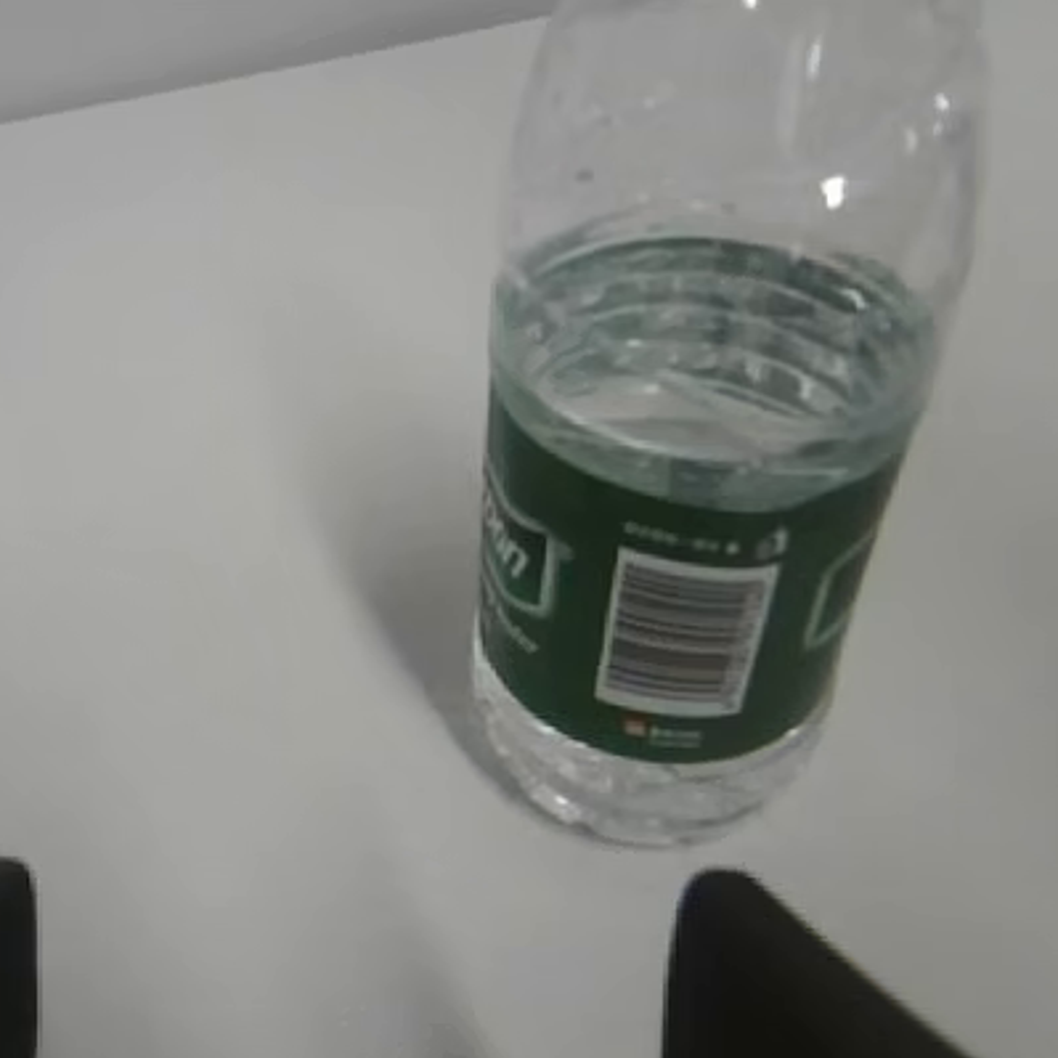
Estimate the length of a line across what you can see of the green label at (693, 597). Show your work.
Actual span ≈ 5.3 cm
Opposite edges: (482, 564), (846, 622)
Span in the image = sqrt((846 - 482)^2 + (622 - 564)^2) = 369 px
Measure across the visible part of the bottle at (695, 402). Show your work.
Actual span ≈ 5.4 cm
Opposite edges: (494, 378), (913, 428)
Span in the image = sqrt((913 - 494)^2 + (428 - 378)^2) = 422 px
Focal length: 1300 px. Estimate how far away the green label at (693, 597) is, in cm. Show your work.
Depth = focal length * actual span / span in the image = 1300 * 5.3 / 369 = 18.7 cm
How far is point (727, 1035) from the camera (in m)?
0.103
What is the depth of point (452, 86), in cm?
45.4
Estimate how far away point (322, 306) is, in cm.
35.2
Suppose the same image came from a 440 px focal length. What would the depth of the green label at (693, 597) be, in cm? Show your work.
Depth = focal length * actual span / span in the image = 440 * 5.3 / 369 = 6.3 cm
